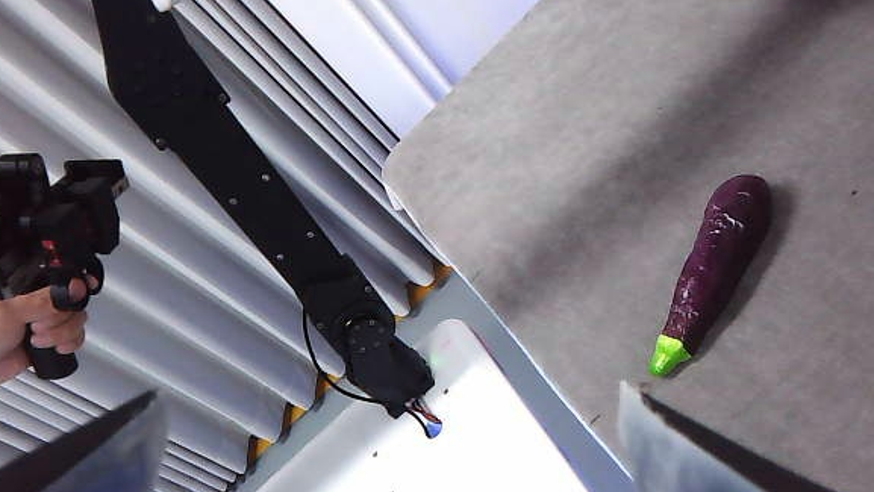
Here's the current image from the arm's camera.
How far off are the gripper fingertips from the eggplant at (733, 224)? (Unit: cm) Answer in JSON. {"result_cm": 44.0}
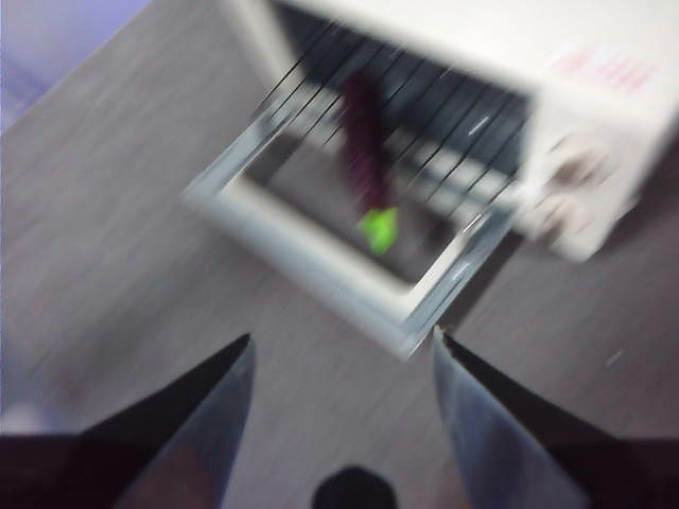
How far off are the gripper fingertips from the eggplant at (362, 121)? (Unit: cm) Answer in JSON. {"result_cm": 29.9}
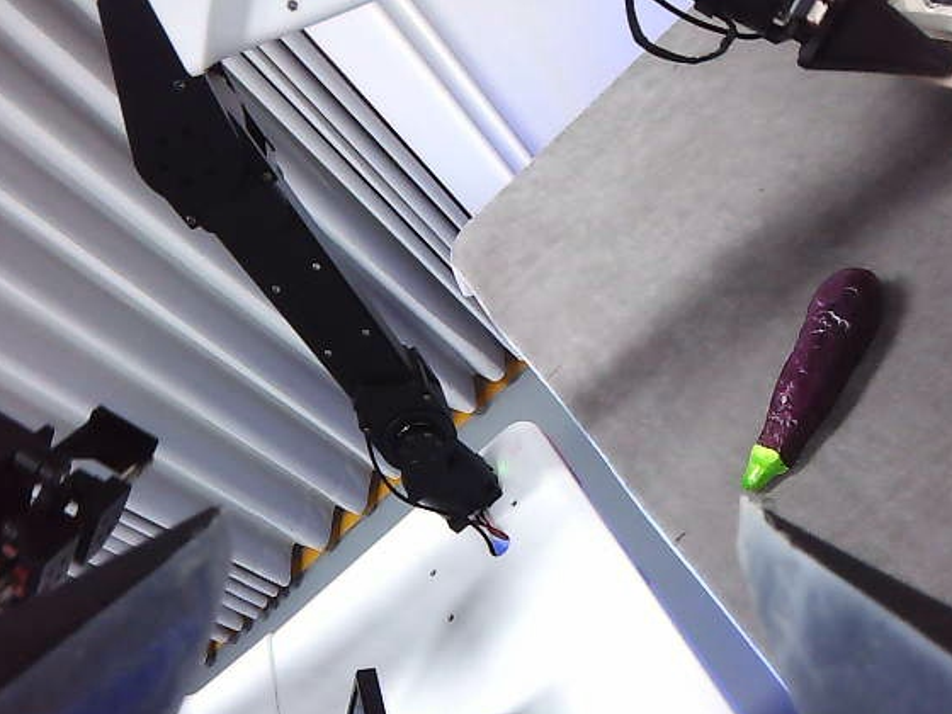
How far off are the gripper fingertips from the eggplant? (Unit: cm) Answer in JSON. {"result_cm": 43.2}
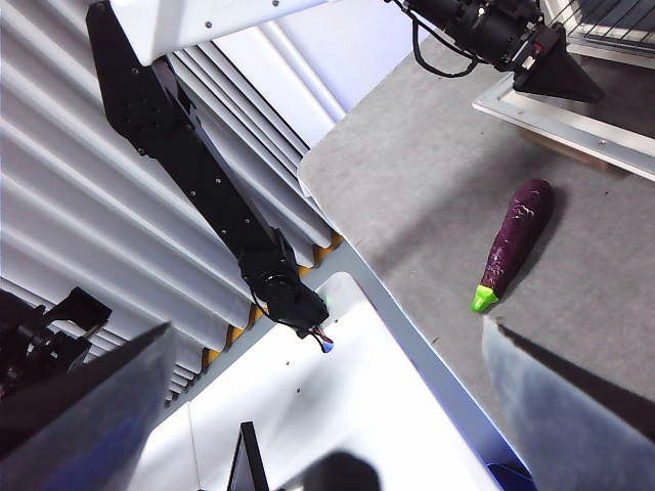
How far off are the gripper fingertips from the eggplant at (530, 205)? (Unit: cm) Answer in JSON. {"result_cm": 43.9}
